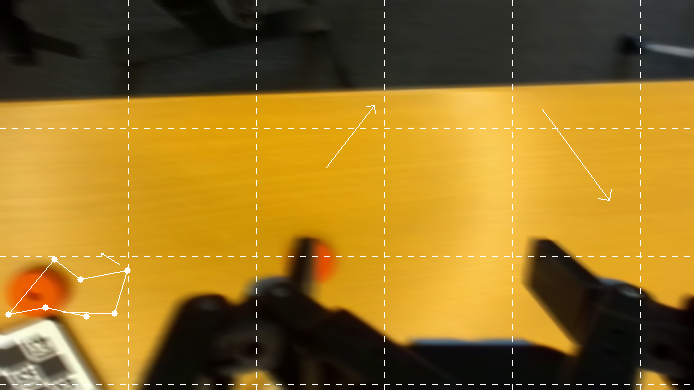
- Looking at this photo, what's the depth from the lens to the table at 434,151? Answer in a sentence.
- I'd estimate 32 centimeters.
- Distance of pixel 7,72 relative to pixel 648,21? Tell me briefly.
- Roughly 203 centimeters in a straight line.
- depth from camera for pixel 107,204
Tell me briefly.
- Approximately 30 centimeters.
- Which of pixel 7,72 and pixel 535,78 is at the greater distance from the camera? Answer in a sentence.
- Pixel 535,78, it's more distant.
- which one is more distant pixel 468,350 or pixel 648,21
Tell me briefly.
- Pixel 648,21.
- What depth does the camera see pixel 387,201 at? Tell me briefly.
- Close to 33 centimeters.
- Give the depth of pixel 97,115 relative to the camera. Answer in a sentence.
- Its depth is about 28 centimeters.
